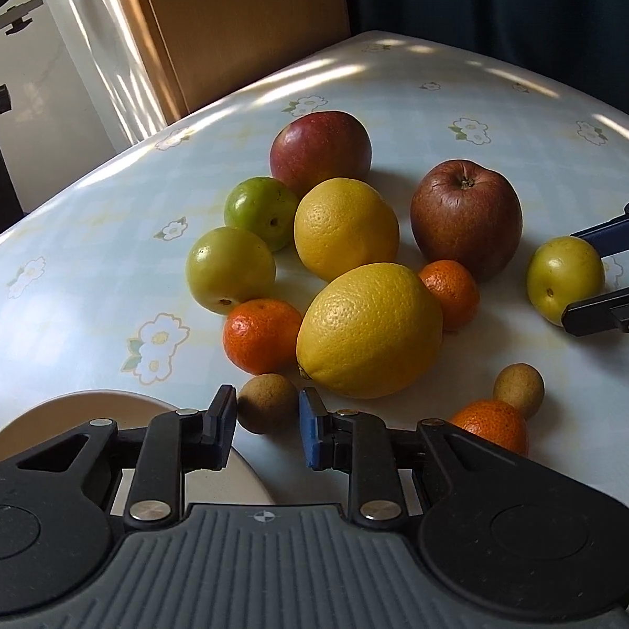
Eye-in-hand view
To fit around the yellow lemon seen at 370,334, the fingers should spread 6.0cm.
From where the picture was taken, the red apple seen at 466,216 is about 17.2cm away.
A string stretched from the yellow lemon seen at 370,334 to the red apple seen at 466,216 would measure 8.5cm.
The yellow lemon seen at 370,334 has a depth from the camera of 14.5cm.
